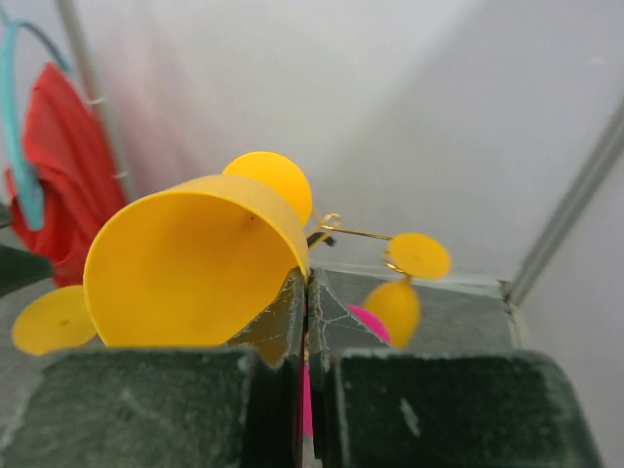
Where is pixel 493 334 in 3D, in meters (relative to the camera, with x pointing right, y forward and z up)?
(0.334, 0.694, -0.183)

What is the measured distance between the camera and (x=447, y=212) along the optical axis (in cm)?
67.8

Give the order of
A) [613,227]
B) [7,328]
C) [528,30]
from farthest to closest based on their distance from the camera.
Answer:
[7,328] → [613,227] → [528,30]

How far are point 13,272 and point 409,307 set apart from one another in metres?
0.404

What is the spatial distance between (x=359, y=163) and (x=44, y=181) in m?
0.436

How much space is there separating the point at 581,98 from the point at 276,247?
54.2 centimetres

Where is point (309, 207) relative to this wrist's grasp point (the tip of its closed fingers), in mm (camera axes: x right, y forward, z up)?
(0, 140, 38)

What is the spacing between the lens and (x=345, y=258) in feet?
2.579

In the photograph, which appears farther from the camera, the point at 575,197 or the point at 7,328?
the point at 7,328

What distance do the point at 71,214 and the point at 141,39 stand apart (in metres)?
0.299

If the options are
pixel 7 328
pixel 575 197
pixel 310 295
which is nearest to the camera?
pixel 310 295

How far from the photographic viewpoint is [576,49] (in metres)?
0.484

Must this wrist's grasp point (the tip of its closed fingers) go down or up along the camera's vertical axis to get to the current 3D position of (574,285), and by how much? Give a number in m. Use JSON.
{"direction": "down", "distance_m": 0.064}

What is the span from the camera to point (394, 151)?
611 mm

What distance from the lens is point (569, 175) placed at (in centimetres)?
60.2

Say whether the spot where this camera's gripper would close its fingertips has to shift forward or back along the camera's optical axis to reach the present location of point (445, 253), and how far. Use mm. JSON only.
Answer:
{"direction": "forward", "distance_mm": 303}

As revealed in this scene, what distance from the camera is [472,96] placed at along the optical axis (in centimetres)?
53.8

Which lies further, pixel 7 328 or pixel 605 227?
pixel 7 328

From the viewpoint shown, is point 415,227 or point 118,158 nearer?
point 118,158

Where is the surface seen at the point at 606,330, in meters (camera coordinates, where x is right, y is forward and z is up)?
(0.409, 0.522, -0.132)

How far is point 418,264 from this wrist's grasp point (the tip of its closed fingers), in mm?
311

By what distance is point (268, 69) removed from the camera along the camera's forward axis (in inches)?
21.80

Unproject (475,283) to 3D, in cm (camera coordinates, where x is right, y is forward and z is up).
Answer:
(33.7, 78.2, -9.9)

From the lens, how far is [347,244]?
2.487 feet

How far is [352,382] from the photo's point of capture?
34mm

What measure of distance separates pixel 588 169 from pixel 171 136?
2.209 feet

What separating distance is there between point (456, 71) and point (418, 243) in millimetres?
252
